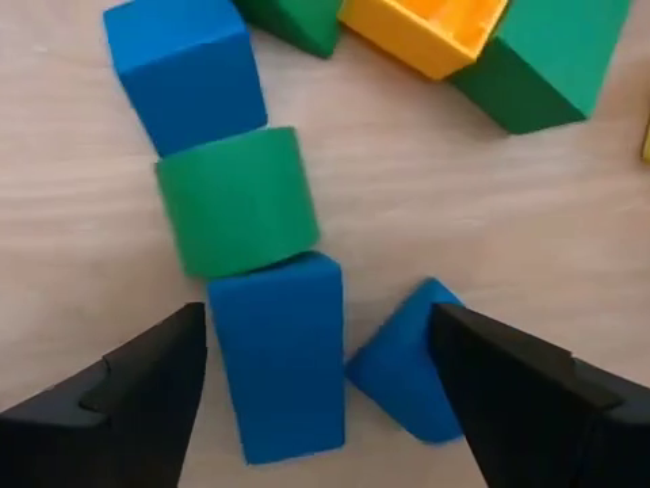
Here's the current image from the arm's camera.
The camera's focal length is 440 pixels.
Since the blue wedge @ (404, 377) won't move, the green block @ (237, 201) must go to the right in the image to meet it.
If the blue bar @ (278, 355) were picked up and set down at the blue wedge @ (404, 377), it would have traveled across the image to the right.
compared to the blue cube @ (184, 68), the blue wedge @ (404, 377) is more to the right in this shot.
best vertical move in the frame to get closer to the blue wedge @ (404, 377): down
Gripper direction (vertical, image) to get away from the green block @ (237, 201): down.
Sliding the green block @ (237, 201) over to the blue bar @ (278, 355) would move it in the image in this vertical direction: down.
